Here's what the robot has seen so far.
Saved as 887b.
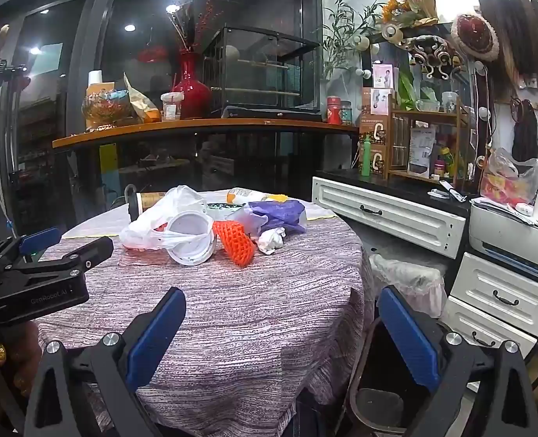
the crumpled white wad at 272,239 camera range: 17.0 inches
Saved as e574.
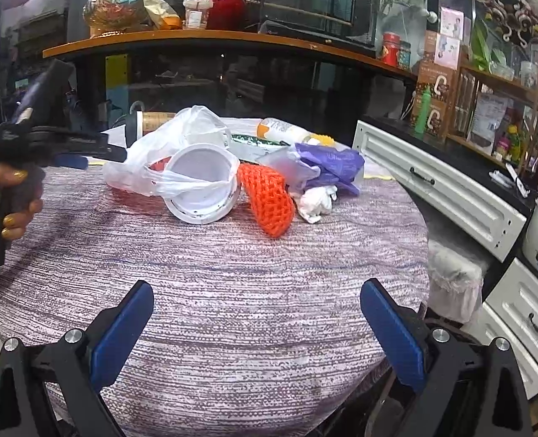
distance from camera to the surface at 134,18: 22.9 inches
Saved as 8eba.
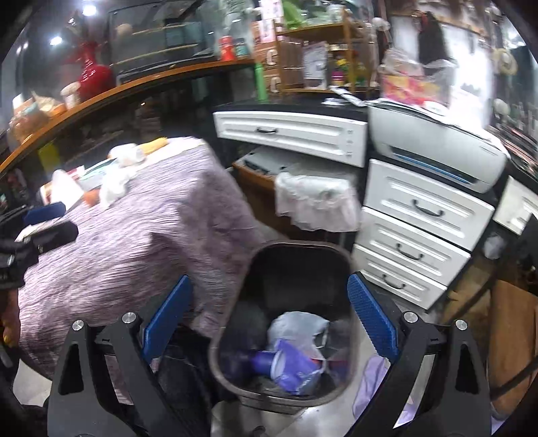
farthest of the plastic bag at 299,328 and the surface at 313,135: the surface at 313,135
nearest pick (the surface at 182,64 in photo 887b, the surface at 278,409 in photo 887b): the surface at 278,409 in photo 887b
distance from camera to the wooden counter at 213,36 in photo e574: 25.1 inches
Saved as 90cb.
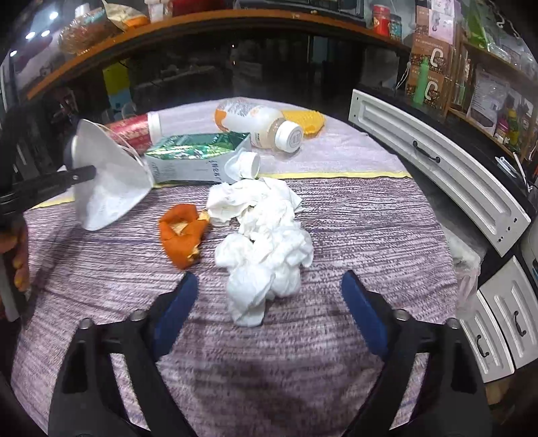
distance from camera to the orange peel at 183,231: 6.2 inches
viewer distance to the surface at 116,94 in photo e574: 46.4 inches
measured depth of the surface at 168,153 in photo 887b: 84.3 inches
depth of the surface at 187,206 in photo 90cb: 7.2 inches
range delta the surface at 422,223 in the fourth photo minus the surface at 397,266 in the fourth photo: 1.2 inches
